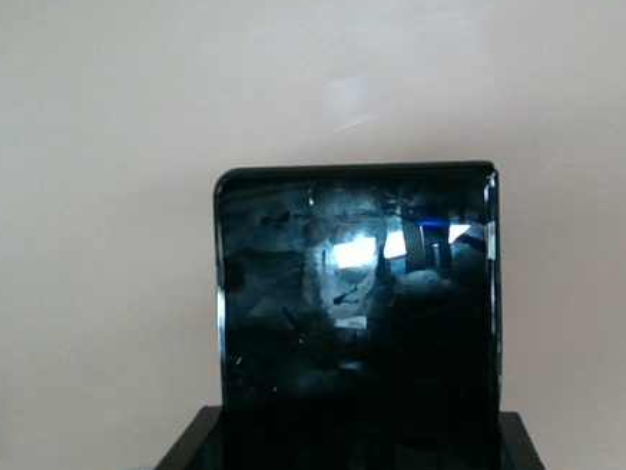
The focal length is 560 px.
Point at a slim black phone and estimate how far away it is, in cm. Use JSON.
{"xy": [357, 271], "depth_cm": 13.1}
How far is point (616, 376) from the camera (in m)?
0.412
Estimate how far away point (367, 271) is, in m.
0.130
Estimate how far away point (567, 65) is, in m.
0.358
